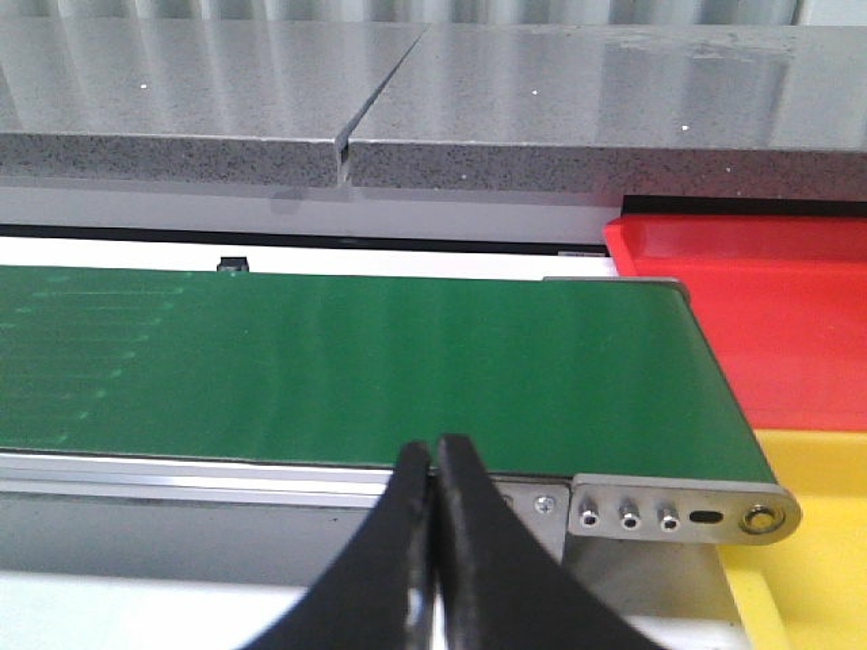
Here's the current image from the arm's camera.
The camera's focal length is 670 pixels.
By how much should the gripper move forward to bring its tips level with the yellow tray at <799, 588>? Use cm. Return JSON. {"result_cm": 12.7}
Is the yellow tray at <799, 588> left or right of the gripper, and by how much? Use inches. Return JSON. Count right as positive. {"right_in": 6.0}
